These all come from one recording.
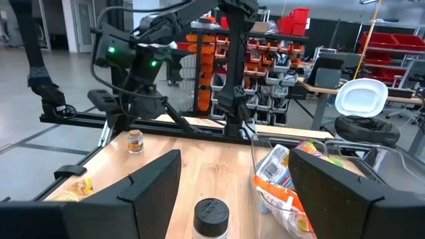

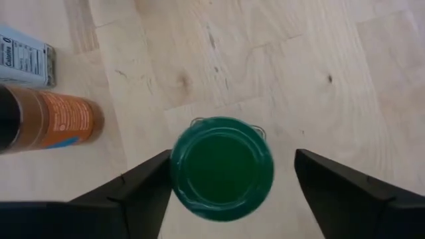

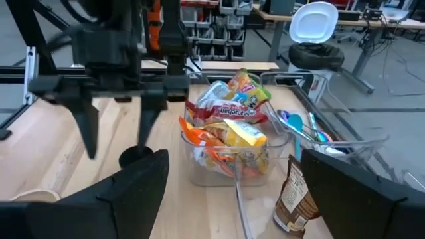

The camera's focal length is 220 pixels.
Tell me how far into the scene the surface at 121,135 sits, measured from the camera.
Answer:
46.8 centimeters.
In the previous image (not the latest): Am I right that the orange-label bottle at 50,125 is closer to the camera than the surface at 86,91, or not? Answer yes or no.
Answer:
Yes.
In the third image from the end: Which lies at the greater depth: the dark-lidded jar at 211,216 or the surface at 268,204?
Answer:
The surface at 268,204.
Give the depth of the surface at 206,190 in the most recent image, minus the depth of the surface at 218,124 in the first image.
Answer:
-41.2 centimeters.
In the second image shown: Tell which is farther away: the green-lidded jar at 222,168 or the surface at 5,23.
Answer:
The surface at 5,23.
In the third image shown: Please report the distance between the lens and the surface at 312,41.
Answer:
204.7 centimeters.
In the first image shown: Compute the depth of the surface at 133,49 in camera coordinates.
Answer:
41.4 centimeters.
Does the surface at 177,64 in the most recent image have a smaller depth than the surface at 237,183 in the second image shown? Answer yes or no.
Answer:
No.
